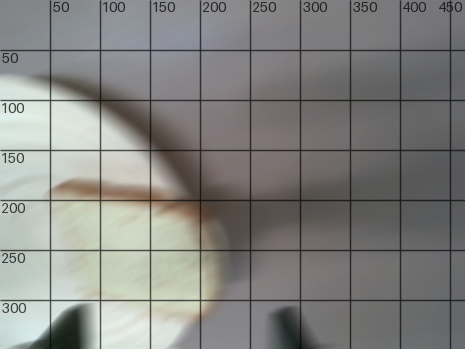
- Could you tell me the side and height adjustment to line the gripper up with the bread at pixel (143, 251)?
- left: 3.5 cm / up: 1.0 cm
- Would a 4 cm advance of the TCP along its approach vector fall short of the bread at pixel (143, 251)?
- yes
